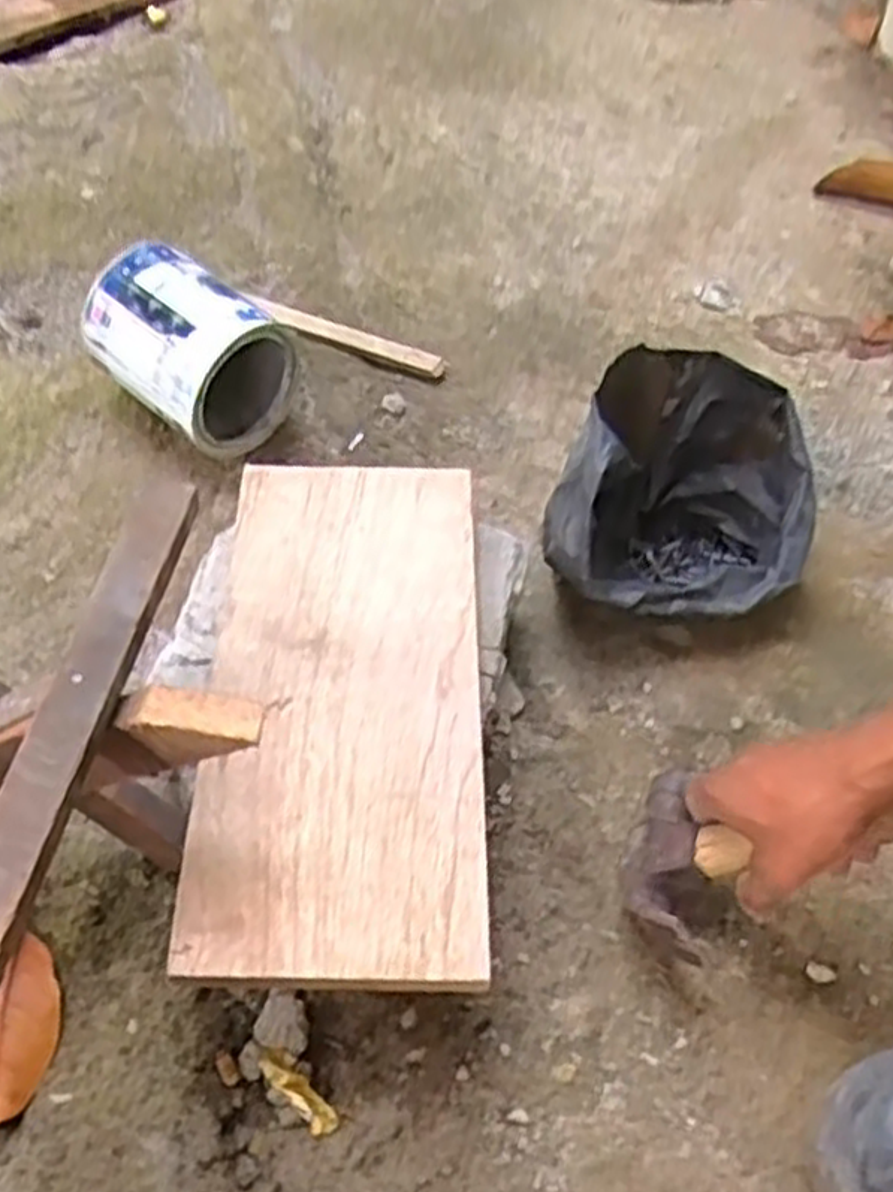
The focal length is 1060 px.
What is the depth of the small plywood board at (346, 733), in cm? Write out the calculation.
Edge pixels: (337, 468), (327, 989)
True size ≈ 29.1 cm
Size in pixels = √((337 - 327)² + (989 - 468)²) = 521 px
Depth = focal length × true size / size in pixels = 1060 × 29.1 / 521 = 59.2 cm
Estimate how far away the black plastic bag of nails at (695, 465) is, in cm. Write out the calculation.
Edge pixels: (545, 506), (815, 506)
True size ≈ 18.6 cm
Size in pixels = 815 - 545 = 270 px
Depth = focal length × true size / size in pixels = 1060 × 18.6 / 270 = 73.0 cm
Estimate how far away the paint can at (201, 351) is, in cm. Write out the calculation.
Edge pixels: (98, 273), (284, 422)
True size ≈ 17.9 cm
Size in pixels = √((284 - 98)² + (422 - 273)²) = 238 px
Depth = focal length × true size / size in pixels = 1060 × 17.9 / 238 = 79.7 cm
